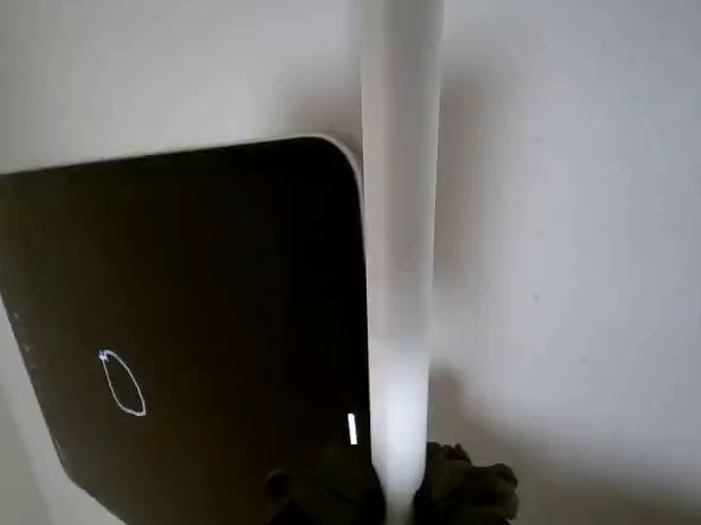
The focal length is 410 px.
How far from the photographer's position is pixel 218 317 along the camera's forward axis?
5.14 inches

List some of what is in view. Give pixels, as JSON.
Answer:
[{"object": "apple pencil", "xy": [399, 273]}]

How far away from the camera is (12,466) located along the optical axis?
356mm

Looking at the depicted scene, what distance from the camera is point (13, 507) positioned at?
13.96 inches

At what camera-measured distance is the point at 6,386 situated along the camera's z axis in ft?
1.136

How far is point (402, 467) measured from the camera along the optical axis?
3.30 inches

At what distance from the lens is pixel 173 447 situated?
17.5 cm

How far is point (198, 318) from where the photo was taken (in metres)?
0.137
